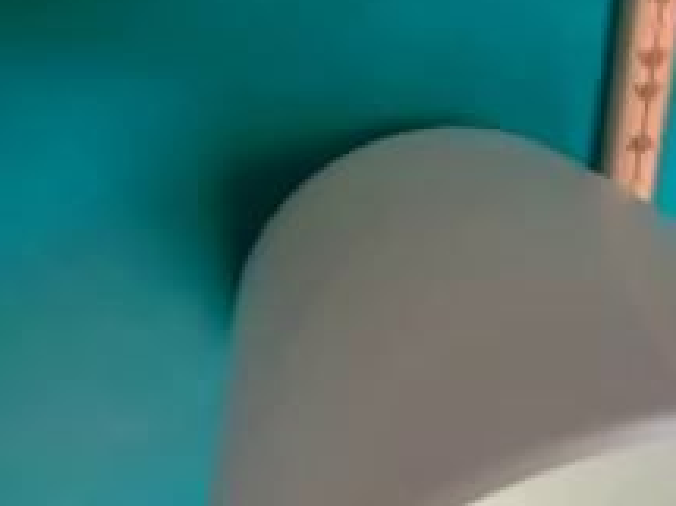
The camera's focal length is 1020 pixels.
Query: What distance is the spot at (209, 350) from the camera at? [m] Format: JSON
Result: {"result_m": 0.156}
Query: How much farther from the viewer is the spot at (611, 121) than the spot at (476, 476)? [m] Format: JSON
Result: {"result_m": 0.083}
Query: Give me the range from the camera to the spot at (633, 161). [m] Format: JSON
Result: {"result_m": 0.157}
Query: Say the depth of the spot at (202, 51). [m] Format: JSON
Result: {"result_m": 0.136}
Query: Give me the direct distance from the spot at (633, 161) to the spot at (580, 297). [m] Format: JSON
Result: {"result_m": 0.068}
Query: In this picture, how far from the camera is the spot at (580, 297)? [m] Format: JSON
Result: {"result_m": 0.094}
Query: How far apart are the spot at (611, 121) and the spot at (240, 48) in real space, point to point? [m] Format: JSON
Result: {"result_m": 0.056}
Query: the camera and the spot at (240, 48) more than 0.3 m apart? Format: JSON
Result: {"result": false}
